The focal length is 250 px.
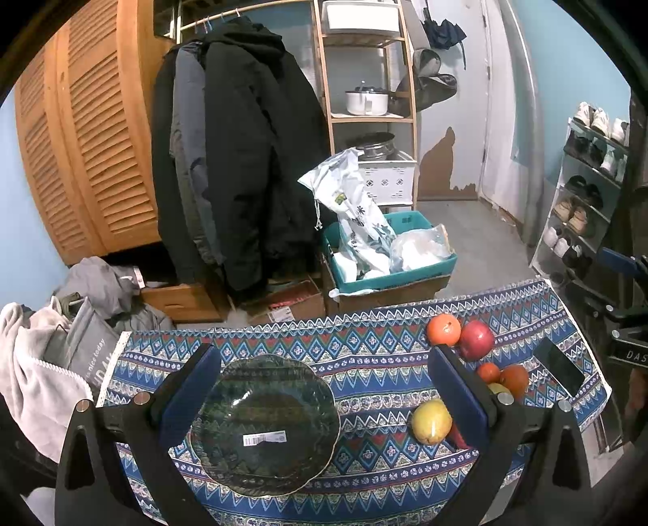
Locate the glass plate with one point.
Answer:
(265, 421)

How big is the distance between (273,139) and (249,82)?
16.8 cm

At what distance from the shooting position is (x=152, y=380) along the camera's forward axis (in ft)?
1.304

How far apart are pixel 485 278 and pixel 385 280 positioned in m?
0.787

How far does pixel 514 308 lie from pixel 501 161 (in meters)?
1.526

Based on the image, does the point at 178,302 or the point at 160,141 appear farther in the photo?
the point at 178,302

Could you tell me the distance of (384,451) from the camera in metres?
0.280

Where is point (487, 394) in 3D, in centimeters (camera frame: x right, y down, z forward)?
(5.6, 4.1, 6.3)

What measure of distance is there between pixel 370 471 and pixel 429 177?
5.870 feet

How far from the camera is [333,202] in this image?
0.576 metres

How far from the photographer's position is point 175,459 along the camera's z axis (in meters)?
0.283

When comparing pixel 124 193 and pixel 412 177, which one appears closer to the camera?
pixel 124 193

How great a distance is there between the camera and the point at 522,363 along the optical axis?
36.1 cm

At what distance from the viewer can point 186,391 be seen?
0.242ft

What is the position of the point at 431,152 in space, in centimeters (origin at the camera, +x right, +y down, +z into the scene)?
(75.6, -83.9, 145.8)

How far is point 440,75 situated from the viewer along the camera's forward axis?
0.600 m

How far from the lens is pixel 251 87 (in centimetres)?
45.9
